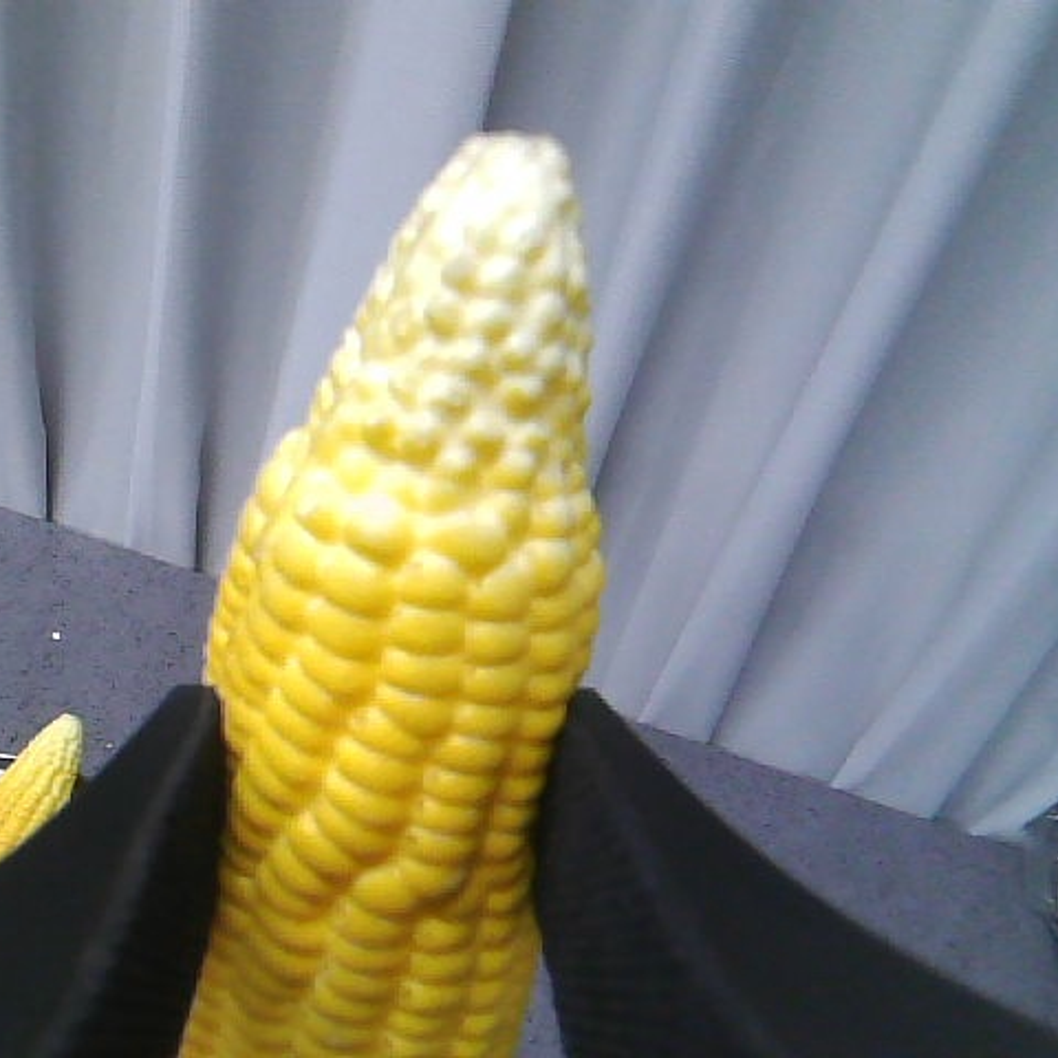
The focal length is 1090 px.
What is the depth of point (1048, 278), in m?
0.54
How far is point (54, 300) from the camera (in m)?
0.70
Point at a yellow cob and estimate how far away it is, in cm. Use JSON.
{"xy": [404, 622], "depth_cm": 9.7}
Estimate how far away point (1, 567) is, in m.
0.72
